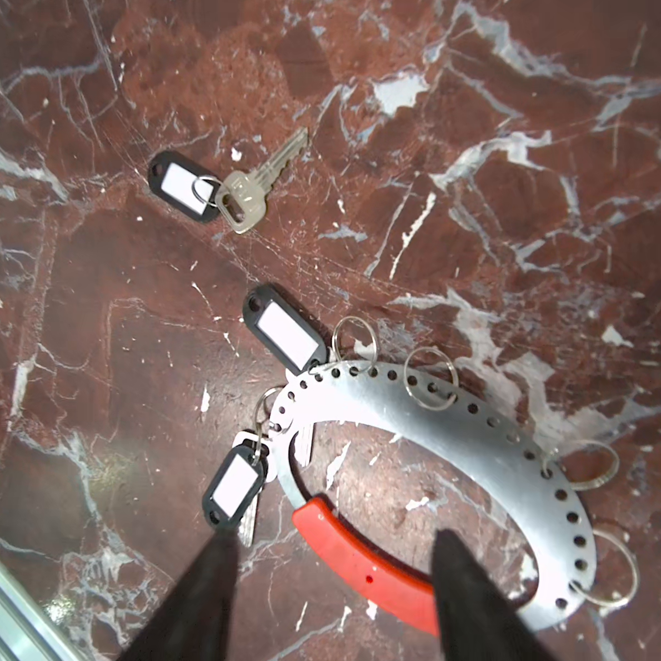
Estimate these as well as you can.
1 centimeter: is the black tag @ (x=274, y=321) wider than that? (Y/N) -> Y
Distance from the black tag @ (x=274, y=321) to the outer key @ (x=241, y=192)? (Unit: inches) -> 2.3 inches
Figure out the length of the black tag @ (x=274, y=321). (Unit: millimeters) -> 45 millimeters
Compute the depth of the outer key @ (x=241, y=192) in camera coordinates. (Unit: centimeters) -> 17.5 centimeters
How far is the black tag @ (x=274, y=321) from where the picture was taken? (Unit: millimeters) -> 171 millimeters
